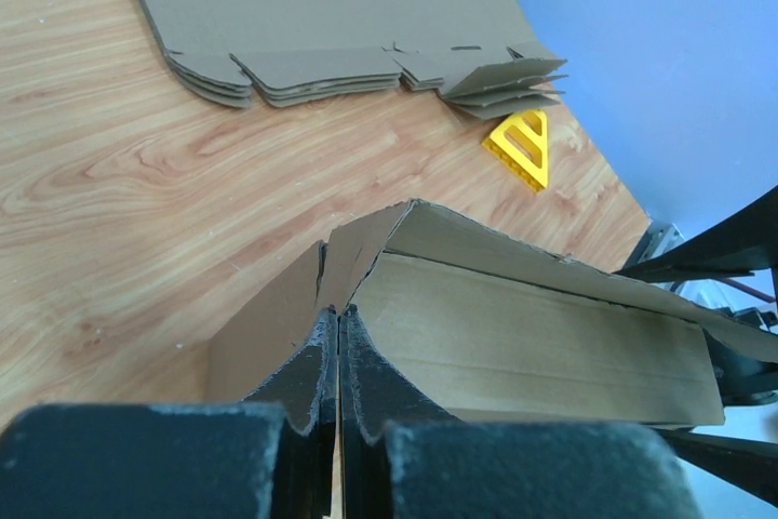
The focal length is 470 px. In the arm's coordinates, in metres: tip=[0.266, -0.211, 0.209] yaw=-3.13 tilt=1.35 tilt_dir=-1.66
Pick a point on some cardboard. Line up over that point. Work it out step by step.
Cardboard: pixel (307, 49)
Where the gripper would land: (208, 402)
Offset right in the image: about 0.047 m
Offset up in the image: about 0.339 m
Image right, in the arm's axes = (cos(yaw), sin(yaw)) = (cos(-3.13), sin(-3.13)) = (-1.000, -0.012)
Image up, in the arm's axes = (-sin(yaw), cos(yaw)) = (0.012, -1.000)
Move = offset right * image right + offset up * image up = 0.047 * (-1.000, -0.012) + 0.339 * (0.012, -1.000) = (-0.043, -0.340) m
Target = tip + move = (0.266, -0.211) + (-0.043, -0.340) = (0.223, -0.551) m
Distance to move = sqrt((-0.043)^2 + (-0.340)^2) = 0.343 m
Lined up before moving (within 0.02 m)? 0.343 >= 0.02, so no
